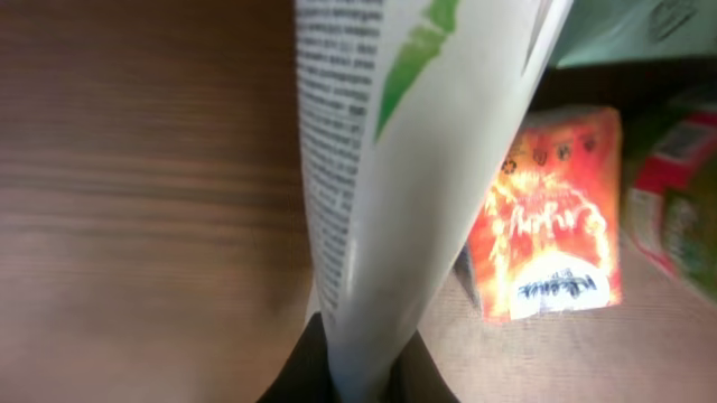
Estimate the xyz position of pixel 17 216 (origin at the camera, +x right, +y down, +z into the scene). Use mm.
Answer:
(-149, 7, 159)

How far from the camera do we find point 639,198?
0.114 meters

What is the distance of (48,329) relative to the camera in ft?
0.599

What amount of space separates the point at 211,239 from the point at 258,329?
0.174ft

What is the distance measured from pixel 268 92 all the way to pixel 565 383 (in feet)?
0.674

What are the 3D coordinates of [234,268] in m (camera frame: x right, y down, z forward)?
(-0.055, 0.031, 0.167)

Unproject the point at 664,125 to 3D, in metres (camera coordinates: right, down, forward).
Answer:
(0.096, -0.023, 0.112)

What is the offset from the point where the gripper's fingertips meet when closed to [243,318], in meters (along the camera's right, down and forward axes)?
(-0.054, 0.023, 0.083)

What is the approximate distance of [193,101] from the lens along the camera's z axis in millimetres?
139

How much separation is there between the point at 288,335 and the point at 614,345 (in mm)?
163

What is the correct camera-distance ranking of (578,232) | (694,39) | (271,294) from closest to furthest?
(694,39) < (578,232) < (271,294)

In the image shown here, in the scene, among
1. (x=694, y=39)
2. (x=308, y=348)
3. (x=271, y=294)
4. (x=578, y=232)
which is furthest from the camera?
(x=271, y=294)

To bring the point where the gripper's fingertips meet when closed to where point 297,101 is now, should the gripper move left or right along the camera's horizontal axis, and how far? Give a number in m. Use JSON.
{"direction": "left", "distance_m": 0.022}

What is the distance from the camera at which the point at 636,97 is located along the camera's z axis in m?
0.134

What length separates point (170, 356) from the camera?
18.8 cm

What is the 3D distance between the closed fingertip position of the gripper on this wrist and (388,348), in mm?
26

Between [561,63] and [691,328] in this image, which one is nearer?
[561,63]

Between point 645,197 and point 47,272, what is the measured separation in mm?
245

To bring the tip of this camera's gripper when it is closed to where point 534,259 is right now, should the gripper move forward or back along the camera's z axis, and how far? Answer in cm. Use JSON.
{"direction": "forward", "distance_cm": 2.2}

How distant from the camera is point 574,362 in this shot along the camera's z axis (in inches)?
7.24

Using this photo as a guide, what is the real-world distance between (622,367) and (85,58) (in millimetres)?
280

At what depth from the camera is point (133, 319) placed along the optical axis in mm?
179

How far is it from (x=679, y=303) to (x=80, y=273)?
0.929 ft

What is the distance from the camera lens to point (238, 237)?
0.528ft

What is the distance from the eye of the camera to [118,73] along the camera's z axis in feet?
0.446

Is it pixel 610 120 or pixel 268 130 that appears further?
pixel 268 130

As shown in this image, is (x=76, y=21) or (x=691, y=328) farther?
(x=691, y=328)
